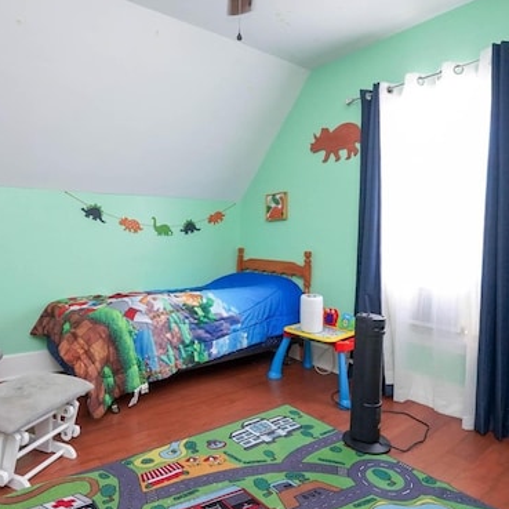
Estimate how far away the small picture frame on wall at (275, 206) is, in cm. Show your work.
Edge pixels: (276, 191), (276, 222)
True size ≈ 28.6 cm
Size in the image = 222 − 191 = 31 px
Focal length ≈ 400 px
Distance = focal length × true size / size in the image = 400 × 28.6 / 31 = 369.0 cm
